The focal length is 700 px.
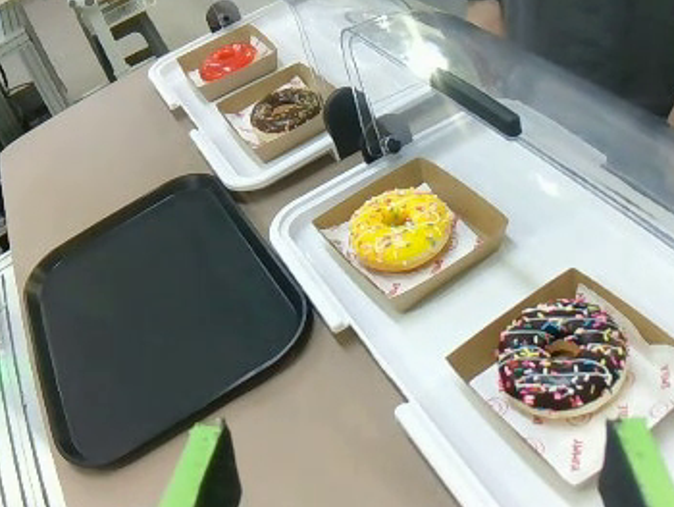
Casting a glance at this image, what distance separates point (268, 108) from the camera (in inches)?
32.66

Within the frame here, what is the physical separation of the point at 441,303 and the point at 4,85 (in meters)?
2.555

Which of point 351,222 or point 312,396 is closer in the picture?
point 312,396

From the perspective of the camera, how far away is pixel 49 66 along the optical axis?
8.038ft

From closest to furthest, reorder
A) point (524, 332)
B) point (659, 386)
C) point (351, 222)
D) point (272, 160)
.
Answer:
point (659, 386) < point (524, 332) < point (351, 222) < point (272, 160)

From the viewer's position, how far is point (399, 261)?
0.578 meters

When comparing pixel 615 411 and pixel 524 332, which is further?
pixel 524 332

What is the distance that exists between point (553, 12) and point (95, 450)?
59.4cm

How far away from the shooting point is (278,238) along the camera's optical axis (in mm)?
656

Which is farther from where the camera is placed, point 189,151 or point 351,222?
point 189,151

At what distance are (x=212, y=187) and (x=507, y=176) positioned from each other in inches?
13.10

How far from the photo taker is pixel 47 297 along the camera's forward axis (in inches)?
29.27

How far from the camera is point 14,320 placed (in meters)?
0.940

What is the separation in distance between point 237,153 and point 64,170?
29.8 cm

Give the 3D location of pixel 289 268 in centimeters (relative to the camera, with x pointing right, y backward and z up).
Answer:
(-4.2, -62.3, -1.4)

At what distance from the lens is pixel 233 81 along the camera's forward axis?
935 millimetres

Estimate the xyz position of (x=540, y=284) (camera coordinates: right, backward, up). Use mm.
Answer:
(165, -551, -26)

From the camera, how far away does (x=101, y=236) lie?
0.793 m

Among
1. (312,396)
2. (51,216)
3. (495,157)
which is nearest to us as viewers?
(312,396)

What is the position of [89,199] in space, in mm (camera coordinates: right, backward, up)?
(-319, -858, 67)

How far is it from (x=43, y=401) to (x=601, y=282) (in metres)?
0.507

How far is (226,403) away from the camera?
562 millimetres

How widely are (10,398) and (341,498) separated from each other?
58.5 centimetres
